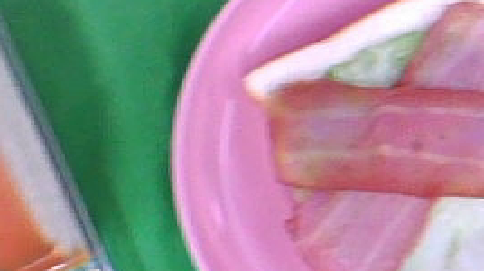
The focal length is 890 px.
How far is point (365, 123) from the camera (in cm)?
35.8
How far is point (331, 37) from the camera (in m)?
0.37
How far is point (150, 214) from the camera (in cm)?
38.3
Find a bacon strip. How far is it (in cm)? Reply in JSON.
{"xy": [342, 138], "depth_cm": 35.7}
